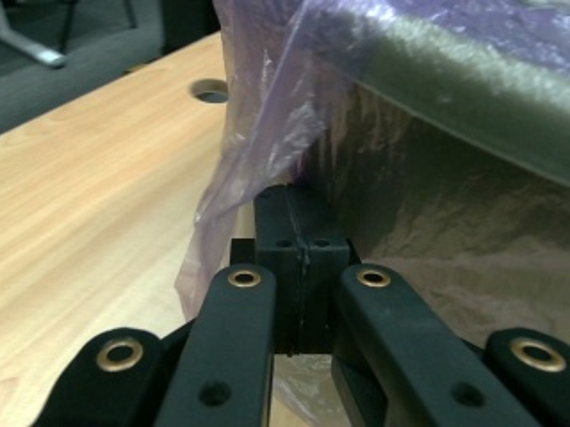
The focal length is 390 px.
Pixel (79,155) has a depth from the camera of 31 cm.
Between pixel (59,61) and pixel (22,178), the one closer to the camera is pixel (22,178).
Seen from the camera, pixel (91,312) lies at a depth of 22 cm.
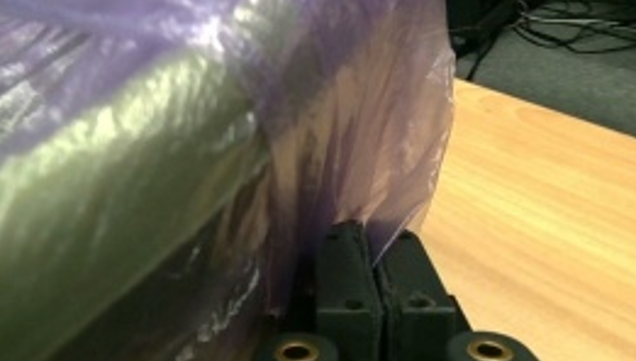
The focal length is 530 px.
Pixel (495,323) has a depth from the camera of 24 cm.
Between pixel (442,318) and pixel (532,262), the one closer to the camera is pixel (442,318).
Seen from the camera, pixel (590,208) lies at a depth of 29 cm.
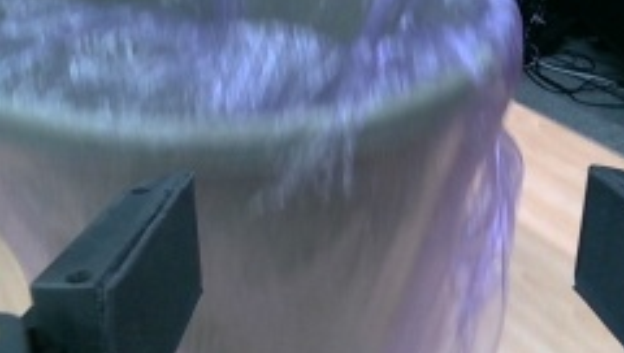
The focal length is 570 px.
Pixel (573,195) has a depth from the camera of 43 cm.
Between pixel (482,304) and pixel (555,193), the one closer to the camera is pixel (482,304).
Seen from the camera, pixel (63,333) lies at a depth of 7 cm.
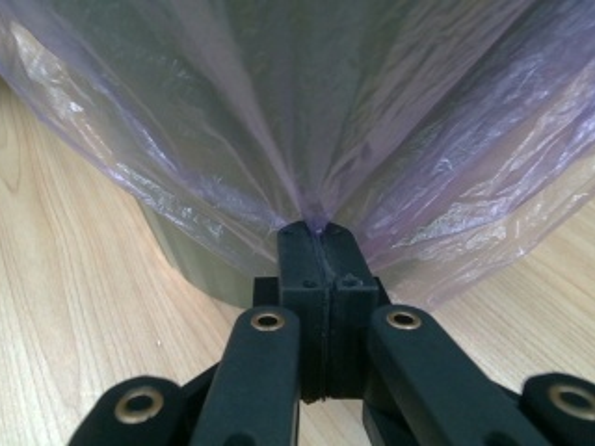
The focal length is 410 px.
The plastic bag at (302,112) has a depth from the camera of 8 cm.
Between pixel (64,151) and pixel (242,352), the one closer to the camera is pixel (242,352).
Seen from the camera, pixel (292,409) lies at a depth of 5 cm.
